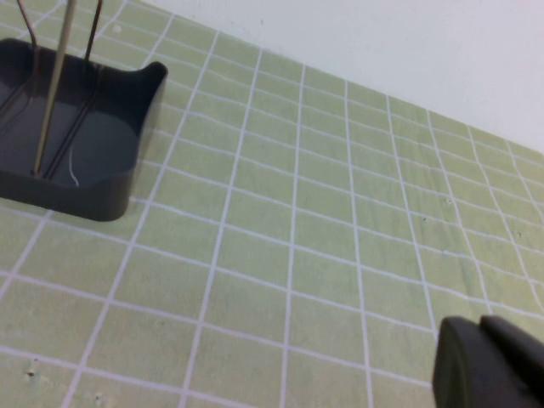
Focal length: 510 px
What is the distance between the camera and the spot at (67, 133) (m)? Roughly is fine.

0.34 meters.

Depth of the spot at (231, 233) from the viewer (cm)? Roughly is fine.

33 centimeters.

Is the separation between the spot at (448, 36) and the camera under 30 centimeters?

No.

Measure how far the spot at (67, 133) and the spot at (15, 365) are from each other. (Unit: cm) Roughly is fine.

17 centimeters.

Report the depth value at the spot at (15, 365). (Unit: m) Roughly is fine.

0.23 meters.

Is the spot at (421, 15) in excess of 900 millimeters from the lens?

No.

